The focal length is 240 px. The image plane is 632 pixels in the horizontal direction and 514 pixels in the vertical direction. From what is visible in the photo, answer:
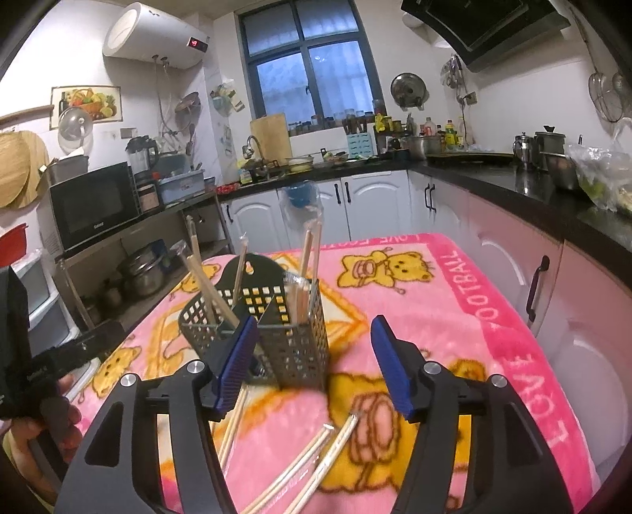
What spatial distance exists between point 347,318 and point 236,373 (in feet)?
1.06

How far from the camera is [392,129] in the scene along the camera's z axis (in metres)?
1.57

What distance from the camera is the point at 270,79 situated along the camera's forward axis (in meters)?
1.75

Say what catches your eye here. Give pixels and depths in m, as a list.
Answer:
- white cabinets [367,205]: 1.420 m

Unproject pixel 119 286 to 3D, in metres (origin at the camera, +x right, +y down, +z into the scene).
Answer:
(-0.976, 0.137, 0.927)

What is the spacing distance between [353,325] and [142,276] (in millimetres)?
1015

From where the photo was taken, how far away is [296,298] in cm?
19.3

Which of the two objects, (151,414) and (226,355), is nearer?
(151,414)

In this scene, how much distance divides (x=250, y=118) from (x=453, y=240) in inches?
74.21

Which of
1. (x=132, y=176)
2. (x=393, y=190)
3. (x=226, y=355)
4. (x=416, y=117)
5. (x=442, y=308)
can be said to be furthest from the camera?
(x=416, y=117)

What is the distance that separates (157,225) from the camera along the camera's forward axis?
1399mm

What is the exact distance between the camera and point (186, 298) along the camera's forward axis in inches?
22.42

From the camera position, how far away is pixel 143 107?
1146 millimetres

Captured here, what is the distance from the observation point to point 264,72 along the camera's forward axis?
68.25 inches

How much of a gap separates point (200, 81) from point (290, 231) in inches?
59.26

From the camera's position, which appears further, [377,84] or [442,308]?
[377,84]

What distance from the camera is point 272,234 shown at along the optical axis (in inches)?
63.45

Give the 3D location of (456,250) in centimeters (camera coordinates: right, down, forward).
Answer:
(35.3, -2.4, 52.6)
